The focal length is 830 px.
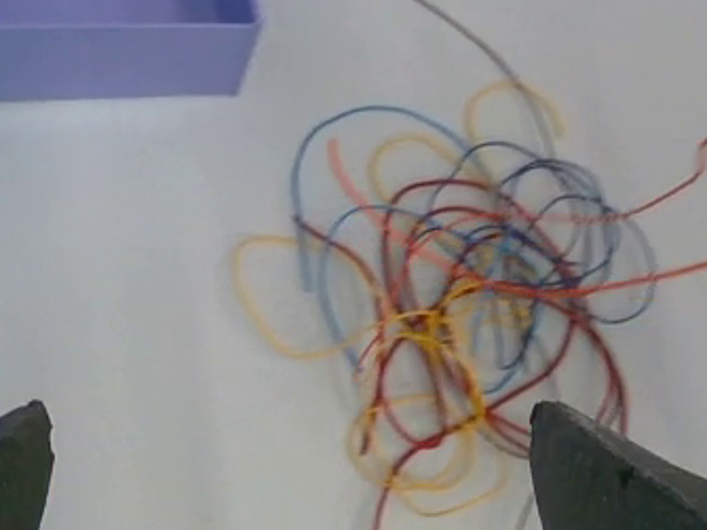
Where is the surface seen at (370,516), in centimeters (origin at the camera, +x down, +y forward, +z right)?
(13.9, 45.0, 0.9)

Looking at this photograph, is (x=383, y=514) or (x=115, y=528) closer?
(x=115, y=528)

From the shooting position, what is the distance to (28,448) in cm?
12.8

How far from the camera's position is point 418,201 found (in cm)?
53.1

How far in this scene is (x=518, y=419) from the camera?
19.64 inches

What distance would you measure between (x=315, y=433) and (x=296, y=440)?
0.012 meters

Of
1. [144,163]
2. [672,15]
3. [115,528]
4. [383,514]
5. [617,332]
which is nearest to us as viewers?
[115,528]

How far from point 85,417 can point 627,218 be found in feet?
1.246

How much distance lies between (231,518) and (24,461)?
0.317 meters

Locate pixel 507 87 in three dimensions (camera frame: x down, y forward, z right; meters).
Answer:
(-0.122, 0.589, 0.106)

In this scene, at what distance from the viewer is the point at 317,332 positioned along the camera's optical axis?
47.9 centimetres

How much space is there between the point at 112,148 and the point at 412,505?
0.884 feet

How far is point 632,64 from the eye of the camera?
2.076ft

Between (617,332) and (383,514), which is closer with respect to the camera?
(383,514)

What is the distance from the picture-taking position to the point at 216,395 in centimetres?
44.8

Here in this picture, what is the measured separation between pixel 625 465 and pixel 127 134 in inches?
16.88

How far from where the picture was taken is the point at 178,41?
453mm

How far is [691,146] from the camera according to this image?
0.621m

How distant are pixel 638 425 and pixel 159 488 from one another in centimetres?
29.9

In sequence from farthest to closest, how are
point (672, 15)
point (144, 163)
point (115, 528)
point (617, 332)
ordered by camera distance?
point (672, 15)
point (617, 332)
point (144, 163)
point (115, 528)

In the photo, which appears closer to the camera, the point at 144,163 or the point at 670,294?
the point at 144,163

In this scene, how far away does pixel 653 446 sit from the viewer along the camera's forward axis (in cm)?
52.1

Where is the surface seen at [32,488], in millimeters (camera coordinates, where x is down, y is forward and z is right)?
(37, 130, -53)
